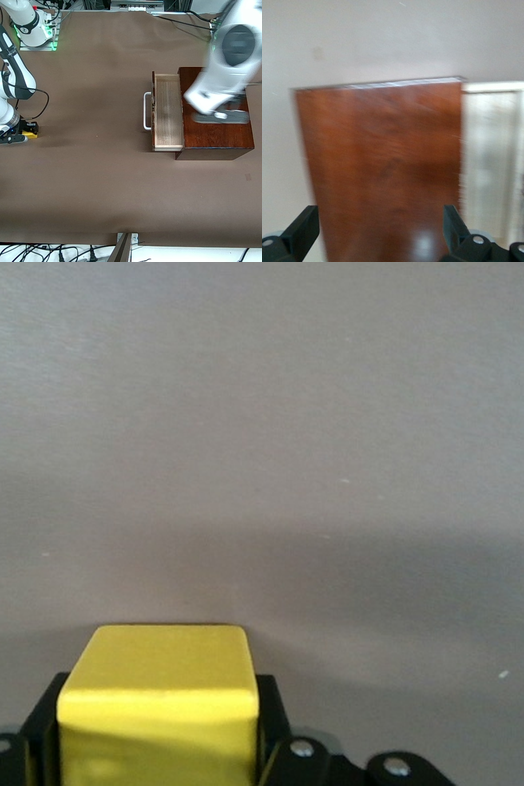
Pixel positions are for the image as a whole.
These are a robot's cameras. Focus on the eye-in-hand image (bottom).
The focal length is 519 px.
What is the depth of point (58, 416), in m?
0.167
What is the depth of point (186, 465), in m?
0.169
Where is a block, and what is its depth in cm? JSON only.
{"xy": [159, 721], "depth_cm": 12.6}
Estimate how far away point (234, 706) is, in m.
0.127
